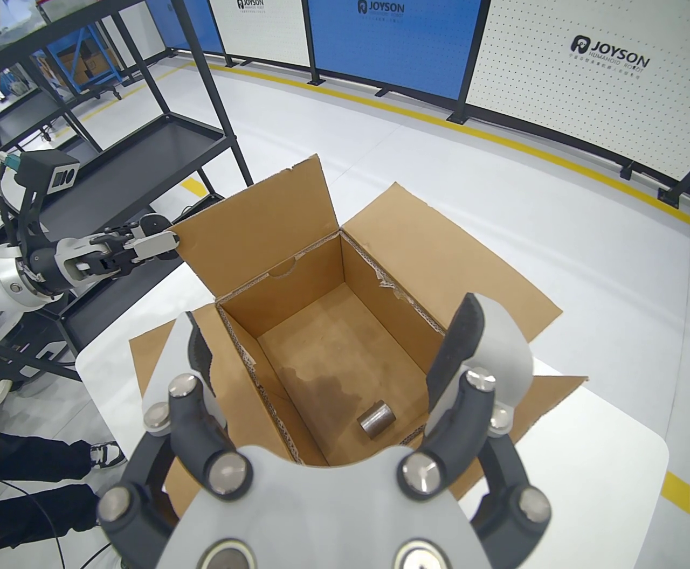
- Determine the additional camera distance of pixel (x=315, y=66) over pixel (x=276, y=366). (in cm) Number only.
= 188.1
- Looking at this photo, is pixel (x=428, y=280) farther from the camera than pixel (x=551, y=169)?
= no
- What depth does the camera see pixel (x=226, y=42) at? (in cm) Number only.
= 272.9
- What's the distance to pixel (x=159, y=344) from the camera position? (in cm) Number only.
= 34.1
